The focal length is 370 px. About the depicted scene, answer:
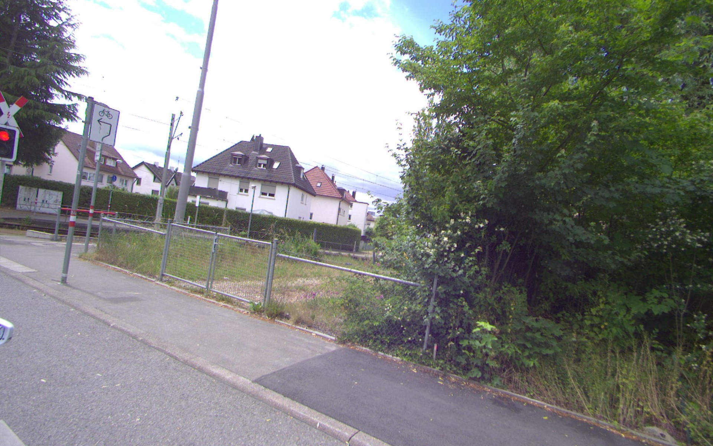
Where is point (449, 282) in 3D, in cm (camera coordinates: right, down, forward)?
(108, 56, 436)

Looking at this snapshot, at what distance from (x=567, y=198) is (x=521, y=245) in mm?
803

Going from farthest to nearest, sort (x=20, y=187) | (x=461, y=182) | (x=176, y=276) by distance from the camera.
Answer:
1. (x=20, y=187)
2. (x=176, y=276)
3. (x=461, y=182)

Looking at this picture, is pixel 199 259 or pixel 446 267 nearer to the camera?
pixel 446 267

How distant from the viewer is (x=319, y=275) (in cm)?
1129

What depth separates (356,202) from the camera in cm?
7611

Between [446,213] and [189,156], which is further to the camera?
[189,156]

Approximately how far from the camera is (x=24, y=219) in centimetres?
1882

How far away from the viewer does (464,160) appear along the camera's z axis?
5.22 metres

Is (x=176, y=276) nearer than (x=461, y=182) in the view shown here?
No

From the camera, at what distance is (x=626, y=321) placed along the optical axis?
13.8 ft

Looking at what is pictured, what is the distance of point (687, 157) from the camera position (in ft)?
15.6

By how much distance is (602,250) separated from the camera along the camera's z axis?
4782 mm

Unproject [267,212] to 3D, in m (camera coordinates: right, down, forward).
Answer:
(-8.28, -1.79, 33.55)

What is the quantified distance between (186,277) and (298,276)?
330cm

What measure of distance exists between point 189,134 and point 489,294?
1230cm

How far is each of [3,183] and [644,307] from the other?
1167 inches

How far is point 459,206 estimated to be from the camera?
4504 millimetres

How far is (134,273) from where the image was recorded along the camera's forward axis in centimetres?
772

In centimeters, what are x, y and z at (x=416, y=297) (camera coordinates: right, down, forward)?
(78, 84, 492)

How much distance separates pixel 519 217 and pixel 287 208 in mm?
37355

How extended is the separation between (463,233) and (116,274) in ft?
23.2

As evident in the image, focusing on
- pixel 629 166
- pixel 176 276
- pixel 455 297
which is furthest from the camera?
pixel 176 276
